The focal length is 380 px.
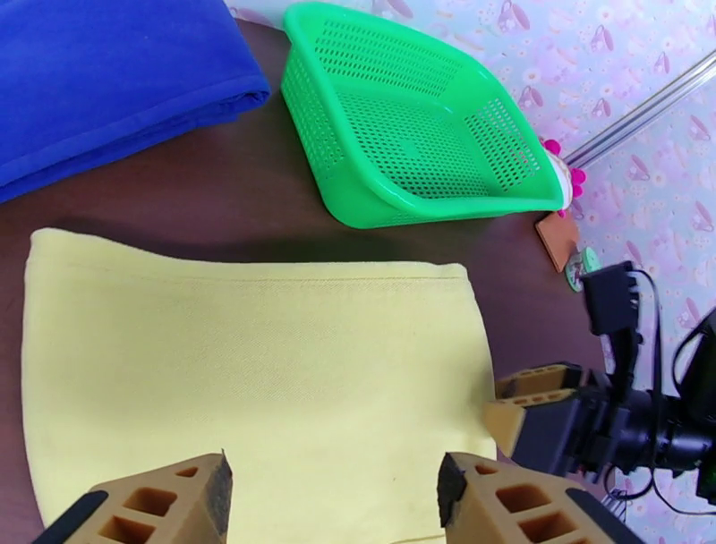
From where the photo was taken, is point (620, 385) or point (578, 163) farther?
point (578, 163)

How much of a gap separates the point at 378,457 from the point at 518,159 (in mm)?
431

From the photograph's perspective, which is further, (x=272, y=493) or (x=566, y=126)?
(x=566, y=126)

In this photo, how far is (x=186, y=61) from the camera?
0.789 feet

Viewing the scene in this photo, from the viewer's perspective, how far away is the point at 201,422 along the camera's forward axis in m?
0.218

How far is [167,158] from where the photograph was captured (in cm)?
27.2

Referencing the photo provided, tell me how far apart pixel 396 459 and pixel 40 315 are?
27.0cm

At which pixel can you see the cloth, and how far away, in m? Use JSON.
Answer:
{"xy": [250, 359], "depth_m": 0.245}

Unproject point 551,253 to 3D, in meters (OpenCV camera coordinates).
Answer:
(0.337, -0.046, 0.532)

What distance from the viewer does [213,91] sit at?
9.48 inches

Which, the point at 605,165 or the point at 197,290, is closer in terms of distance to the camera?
the point at 197,290

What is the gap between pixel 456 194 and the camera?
44.2 cm

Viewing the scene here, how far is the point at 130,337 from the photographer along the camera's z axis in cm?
21.4

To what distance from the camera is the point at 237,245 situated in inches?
10.96

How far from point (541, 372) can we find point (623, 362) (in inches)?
3.01

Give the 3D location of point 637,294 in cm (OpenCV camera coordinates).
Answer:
(19.3, 0.8, 18.5)

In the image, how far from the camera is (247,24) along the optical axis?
1.263 feet

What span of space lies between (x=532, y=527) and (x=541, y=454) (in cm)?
17.4
